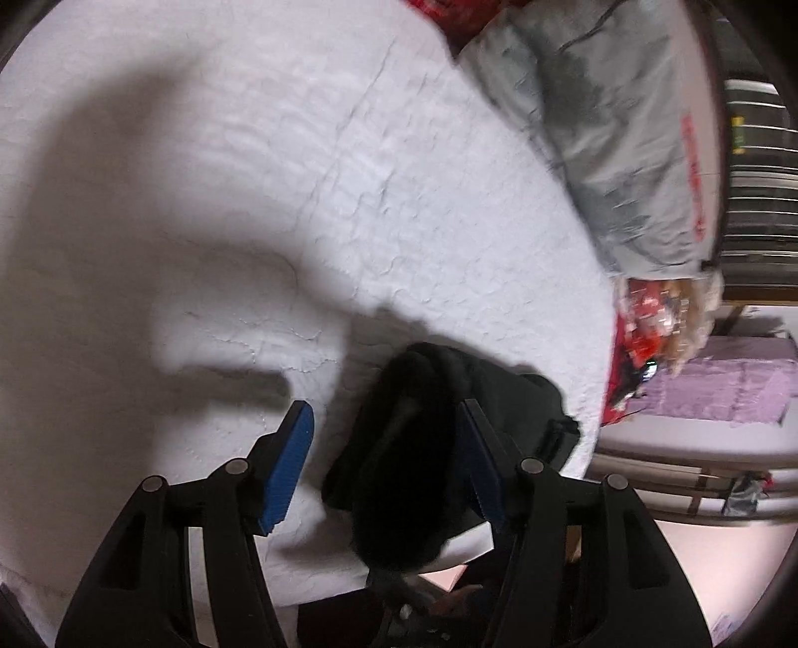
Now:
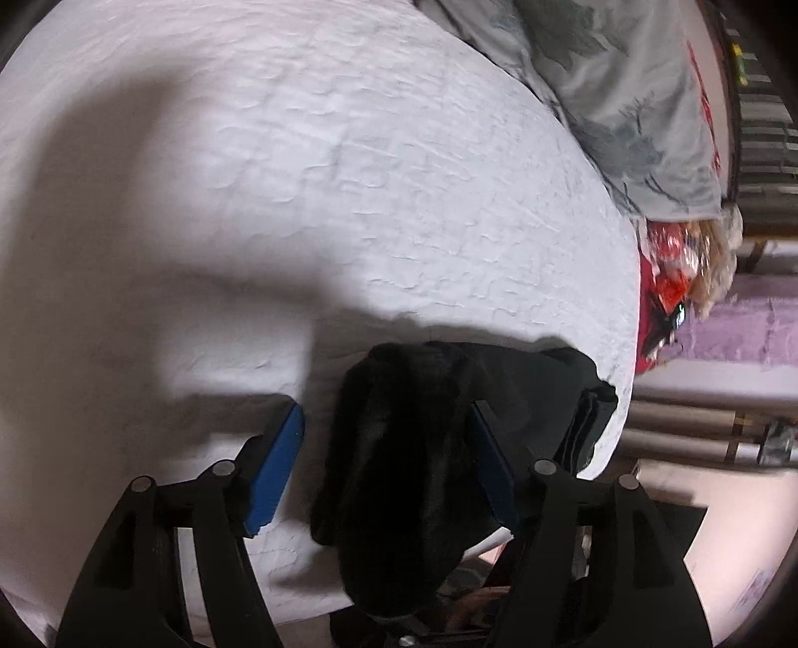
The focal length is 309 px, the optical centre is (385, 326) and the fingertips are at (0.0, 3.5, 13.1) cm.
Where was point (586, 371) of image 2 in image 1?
[555, 398]
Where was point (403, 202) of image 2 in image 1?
[428, 234]
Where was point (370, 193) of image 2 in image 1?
[405, 222]
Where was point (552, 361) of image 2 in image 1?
[528, 382]
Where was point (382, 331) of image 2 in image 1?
[402, 332]
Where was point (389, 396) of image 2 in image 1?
[424, 382]
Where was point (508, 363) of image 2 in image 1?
[494, 375]
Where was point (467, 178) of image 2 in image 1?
[475, 222]
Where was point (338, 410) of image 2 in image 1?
[372, 388]
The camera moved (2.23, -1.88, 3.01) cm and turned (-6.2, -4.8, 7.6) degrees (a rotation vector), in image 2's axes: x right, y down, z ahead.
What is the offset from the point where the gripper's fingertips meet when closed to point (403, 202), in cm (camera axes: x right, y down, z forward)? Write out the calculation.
Same point in image 1: (428, 234)
Lens distortion: small
With the camera's turn undone = (428, 234) rotated by (6.2, 4.8, -7.6) degrees = (441, 188)
Shift in x = 441 - 403 = 38 px
Pixels from centre = 441 - 385 = 56 px
Depth = (focal length · move right - pixels from centre · move ahead) / shift = (309 · 2.23 - 56 · 3.01) / 38 = (689.07 - 168.56) / 38 = 520.51 / 38 = 13.7 cm
Right of the camera ≈ 0.9 cm
Down from the camera ≈ -5.9 cm
From the fingertips = (right, down, depth) - fingertips = (0.9, -5.9, 13.7) - (0.0, 3.5, 13.1) = (0.9, -9.4, 0.6) cm
Between the fingers? no
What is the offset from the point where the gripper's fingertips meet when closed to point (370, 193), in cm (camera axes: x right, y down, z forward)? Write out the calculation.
Same point in image 1: (405, 222)
Lens distortion: small
With the camera's turn undone = (405, 222) rotated by (6.2, 4.8, -7.6) degrees = (416, 179)
Shift in x = 416 - 370 = 46 px
Pixels from centre = 416 - 385 = 31 px
Depth = (focal length · move right - pixels from centre · move ahead) / shift = (309 · 2.23 - 31 · 3.01) / 46 = (689.07 - 93.31) / 46 = 595.76 / 46 = 13.0 cm
Right of the camera ≈ -0.7 cm
Down from the camera ≈ -6.0 cm
From the fingertips = (right, down, depth) - fingertips = (-0.7, -6.0, 13.0) - (0.0, 3.5, 13.1) = (-0.7, -9.5, -0.1) cm
Between the fingers? no
